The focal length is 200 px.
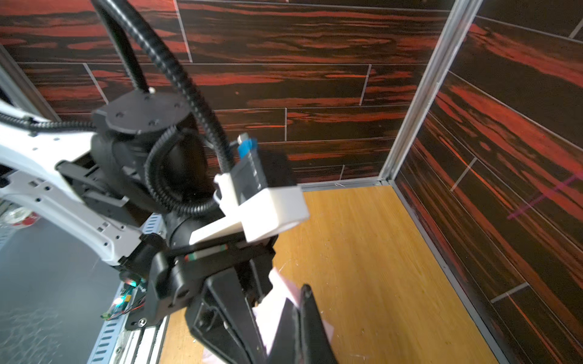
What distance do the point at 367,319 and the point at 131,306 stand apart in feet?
1.763

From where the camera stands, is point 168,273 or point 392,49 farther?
point 392,49

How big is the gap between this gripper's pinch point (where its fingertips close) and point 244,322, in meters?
0.064

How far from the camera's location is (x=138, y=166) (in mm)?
154

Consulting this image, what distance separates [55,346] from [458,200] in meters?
0.960

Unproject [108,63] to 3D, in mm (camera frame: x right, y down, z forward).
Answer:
(-432, -248, 464)

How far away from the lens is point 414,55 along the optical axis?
1.818 feet

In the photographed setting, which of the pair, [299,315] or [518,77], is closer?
[299,315]

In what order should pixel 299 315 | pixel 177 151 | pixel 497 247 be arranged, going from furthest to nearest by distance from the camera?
pixel 497 247
pixel 177 151
pixel 299 315

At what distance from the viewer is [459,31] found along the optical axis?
1.643ft

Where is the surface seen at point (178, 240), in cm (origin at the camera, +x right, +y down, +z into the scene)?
(-10.1, 4.8, 17.2)

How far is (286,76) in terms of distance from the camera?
540 millimetres

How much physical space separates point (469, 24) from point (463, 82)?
4.83 inches

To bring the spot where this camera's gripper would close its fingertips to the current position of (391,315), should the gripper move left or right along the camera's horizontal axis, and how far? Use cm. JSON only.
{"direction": "right", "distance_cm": 22.3}

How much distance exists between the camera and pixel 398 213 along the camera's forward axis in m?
0.693

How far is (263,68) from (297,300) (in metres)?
0.543

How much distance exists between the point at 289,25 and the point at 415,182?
1.936 ft

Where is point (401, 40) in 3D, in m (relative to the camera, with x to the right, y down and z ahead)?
(0.266, -0.334, 0.523)

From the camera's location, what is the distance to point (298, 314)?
0.075 metres

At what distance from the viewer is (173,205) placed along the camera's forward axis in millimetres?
173

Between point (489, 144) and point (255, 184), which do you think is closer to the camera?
point (255, 184)

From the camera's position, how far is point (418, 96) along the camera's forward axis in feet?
2.053

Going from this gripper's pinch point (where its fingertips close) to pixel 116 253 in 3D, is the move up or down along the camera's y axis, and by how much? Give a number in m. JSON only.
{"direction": "down", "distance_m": 0.076}

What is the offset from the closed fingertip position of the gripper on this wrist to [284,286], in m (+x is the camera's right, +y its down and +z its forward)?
(-0.005, -0.006, -0.005)

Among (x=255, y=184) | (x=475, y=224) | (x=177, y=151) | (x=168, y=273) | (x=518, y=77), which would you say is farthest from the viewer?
(x=475, y=224)

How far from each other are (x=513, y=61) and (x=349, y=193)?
49.4 cm

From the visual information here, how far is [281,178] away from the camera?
0.117 m
